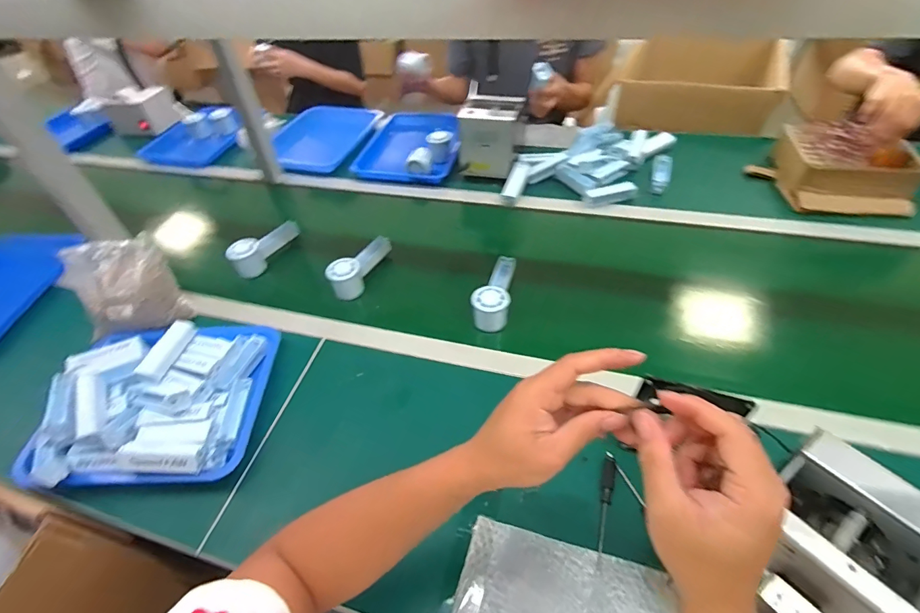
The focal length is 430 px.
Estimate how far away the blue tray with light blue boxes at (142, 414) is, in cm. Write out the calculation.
Edges: (12, 476), (280, 335)
Actual span ≈ 45.8 cm
Span in the image = √((280 − 12)² + (476 − 335)²) = 303 px
Depth = focal length × actual span / span in the image = 430 × 45.8 / 303 = 65.0 cm
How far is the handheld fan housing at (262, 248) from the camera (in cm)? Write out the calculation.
Edges: (225, 257), (299, 228)
Actual span ≈ 16.5 cm
Span in the image = √((299 − 225)² + (257 − 228)²) = 79 px
Depth = focal length × actual span / span in the image = 430 × 16.5 / 79 = 89.8 cm
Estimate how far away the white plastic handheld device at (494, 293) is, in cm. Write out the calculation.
Edges: (499, 256), (488, 333)
Actual span ≈ 13.5 cm
Span in the image = √((499 − 488)² + (333 − 256)²) = 78 px
Depth = focal length × actual span / span in the image = 430 × 13.5 / 78 = 74.4 cm
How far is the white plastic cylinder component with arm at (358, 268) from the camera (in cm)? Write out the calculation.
Edges: (327, 280), (391, 245)
Actual span ≈ 14.2 cm
Span in the image = √((391 − 327)² + (280 − 245)²) = 73 px
Depth = focal length × actual span / span in the image = 430 × 14.2 / 73 = 83.6 cm
